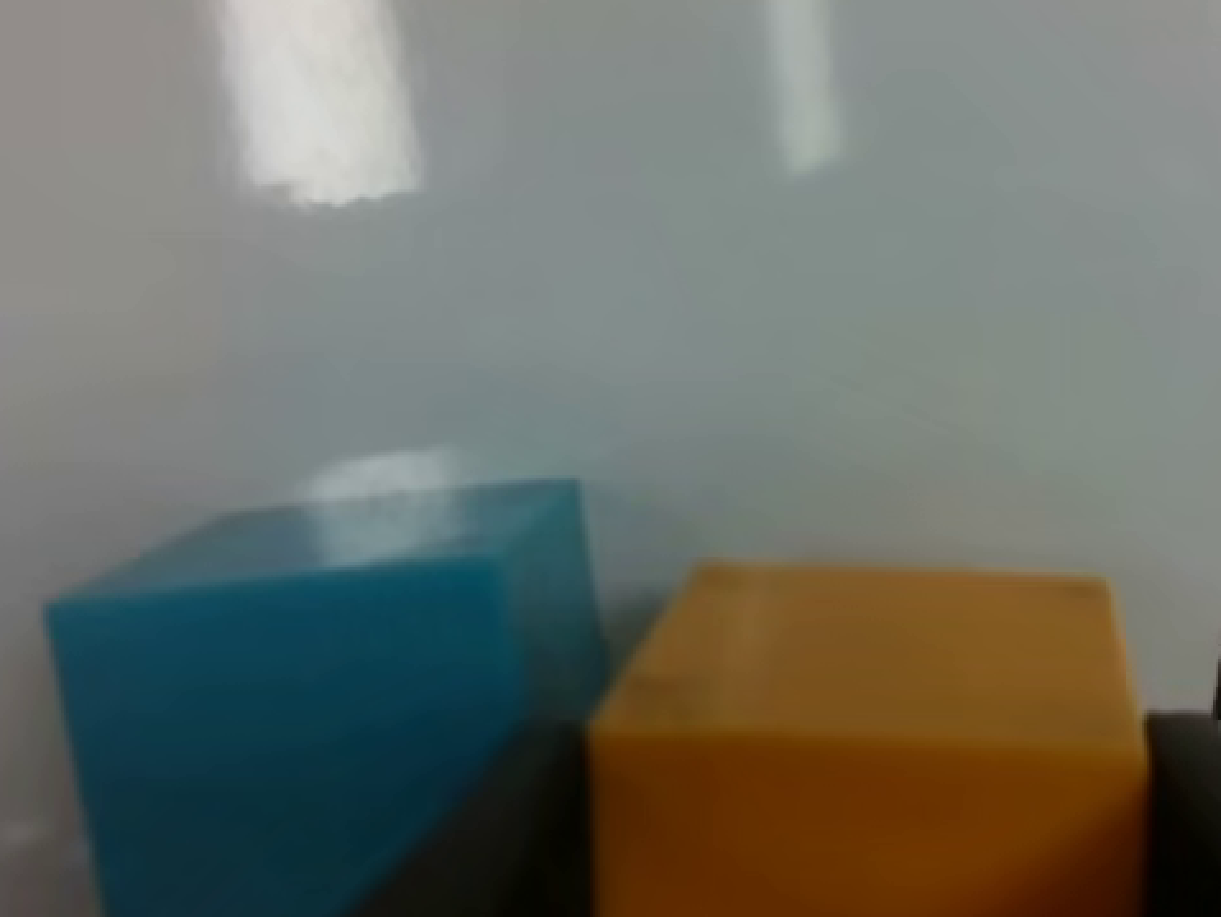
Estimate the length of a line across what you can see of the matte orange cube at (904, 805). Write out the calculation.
Real span ≈ 3.8 cm
Edge pixels: (596, 805), (1145, 805)
Apparent span = 1145 - 596 = 549 px
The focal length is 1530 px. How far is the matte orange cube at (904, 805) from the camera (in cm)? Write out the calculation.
Depth = focal length · real span / apparent span = 1530 · 3.8 / 549 = 10.6 cm
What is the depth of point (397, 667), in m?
0.136
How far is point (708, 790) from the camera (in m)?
0.107
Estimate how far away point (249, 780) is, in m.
0.137
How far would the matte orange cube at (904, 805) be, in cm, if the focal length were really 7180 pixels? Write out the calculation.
Depth = focal length · real span / apparent span = 7180 · 3.8 / 549 = 49.7 cm
